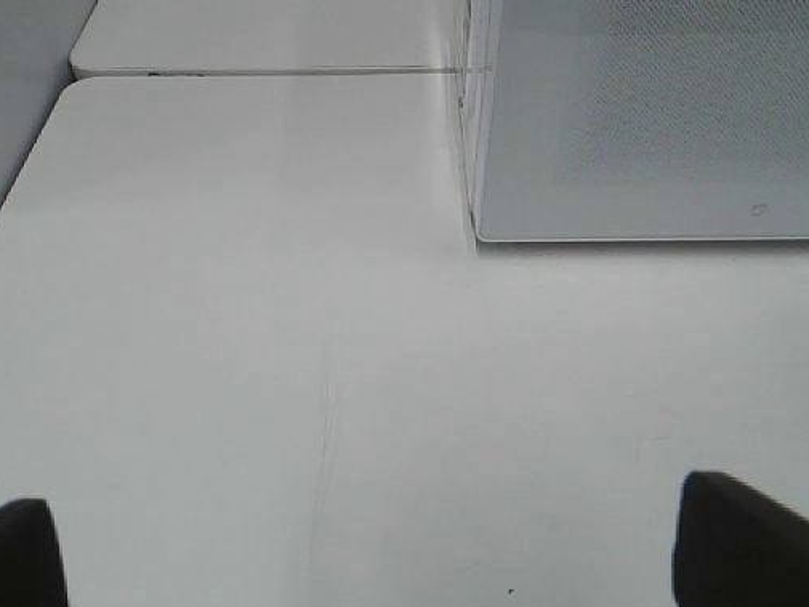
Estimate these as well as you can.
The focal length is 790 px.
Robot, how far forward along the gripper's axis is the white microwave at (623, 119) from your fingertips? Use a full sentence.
Only counting the approach direction, the white microwave at (623, 119) is forward of the fingertip plane by 378 millimetres.
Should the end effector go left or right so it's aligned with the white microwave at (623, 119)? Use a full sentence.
Aligning the TCP with the white microwave at (623, 119) requires a shift to the right.
